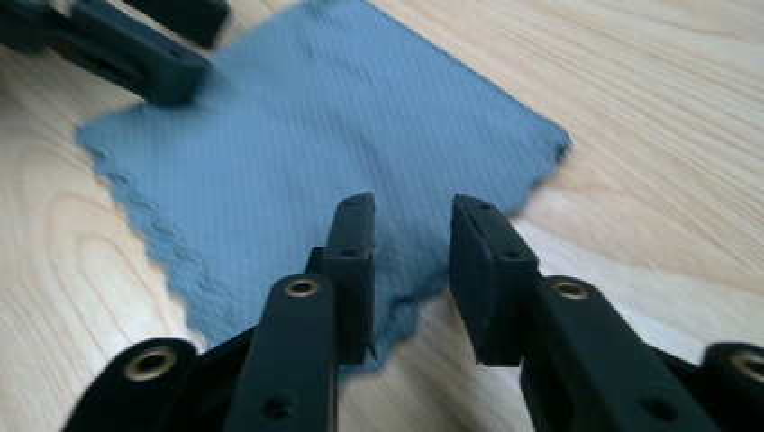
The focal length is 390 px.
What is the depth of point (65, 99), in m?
0.156
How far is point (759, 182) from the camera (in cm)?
12.1
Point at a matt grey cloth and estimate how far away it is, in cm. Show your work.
Position in the image: (337, 112)
Endpoints: (167, 284), (494, 86)
Span in the image = √((494 - 167)² + (284 - 86)²) = 382 px
Physical span ≈ 12.7 cm
Distance = focal length × physical span / span in the image = 390 × 12.7 / 382 = 13.0 cm
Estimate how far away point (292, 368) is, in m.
0.052
